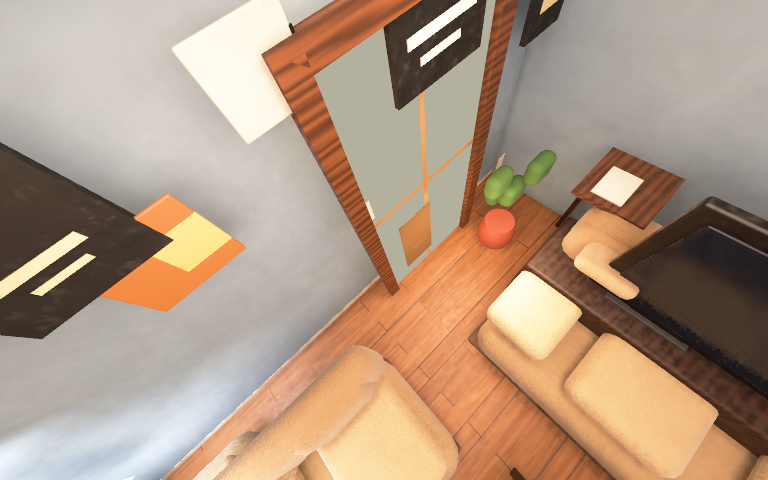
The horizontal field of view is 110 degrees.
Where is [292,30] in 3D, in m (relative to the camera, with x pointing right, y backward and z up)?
(-0.226, -0.670, 0.517)

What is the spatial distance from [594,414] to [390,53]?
2.11 meters

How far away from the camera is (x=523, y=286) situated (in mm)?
1894

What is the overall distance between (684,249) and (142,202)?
2.09m

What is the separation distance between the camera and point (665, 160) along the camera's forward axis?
67.54 inches

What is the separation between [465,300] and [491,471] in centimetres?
122.3

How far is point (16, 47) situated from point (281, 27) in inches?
20.43

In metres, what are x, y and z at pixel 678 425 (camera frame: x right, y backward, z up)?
(1.572, -1.449, -0.990)

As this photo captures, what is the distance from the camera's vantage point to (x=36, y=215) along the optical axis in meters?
0.56

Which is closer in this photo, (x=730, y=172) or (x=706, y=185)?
(x=730, y=172)

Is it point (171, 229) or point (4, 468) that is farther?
point (4, 468)

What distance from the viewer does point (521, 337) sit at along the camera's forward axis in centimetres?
176.4

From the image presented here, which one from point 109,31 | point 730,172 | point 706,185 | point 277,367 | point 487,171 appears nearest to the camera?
point 109,31

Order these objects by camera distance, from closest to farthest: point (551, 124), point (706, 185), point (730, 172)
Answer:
point (730, 172)
point (706, 185)
point (551, 124)

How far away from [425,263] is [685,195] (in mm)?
1881

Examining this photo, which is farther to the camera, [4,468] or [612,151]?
[612,151]

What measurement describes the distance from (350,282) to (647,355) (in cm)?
199.4

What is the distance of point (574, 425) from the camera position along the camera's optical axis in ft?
5.59

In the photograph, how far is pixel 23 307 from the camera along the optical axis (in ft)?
2.12

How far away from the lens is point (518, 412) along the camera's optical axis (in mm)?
2052

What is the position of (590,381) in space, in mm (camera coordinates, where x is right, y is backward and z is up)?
(1215, -1598, -833)

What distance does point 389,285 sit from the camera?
234.4 centimetres

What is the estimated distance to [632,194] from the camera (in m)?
1.63
